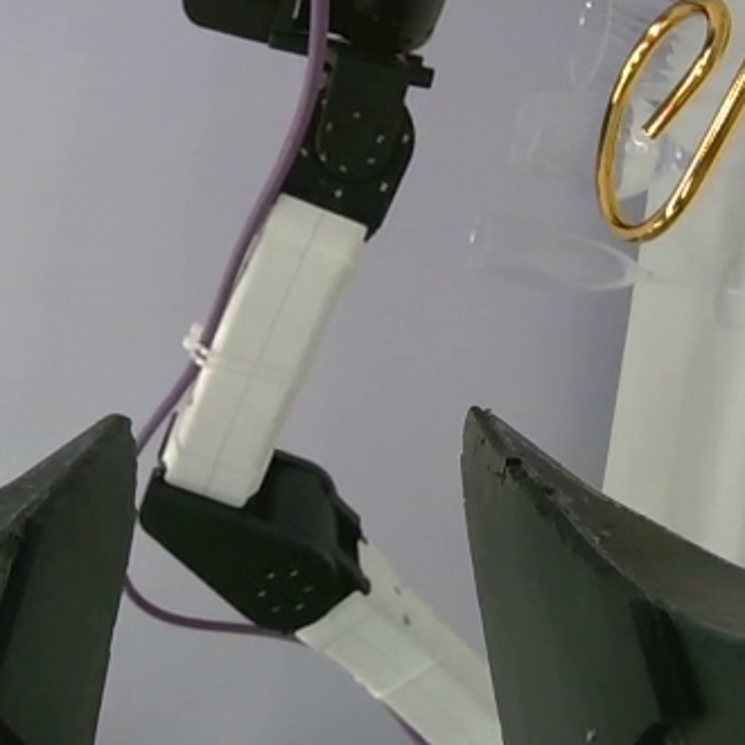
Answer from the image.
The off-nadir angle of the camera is 83 deg.
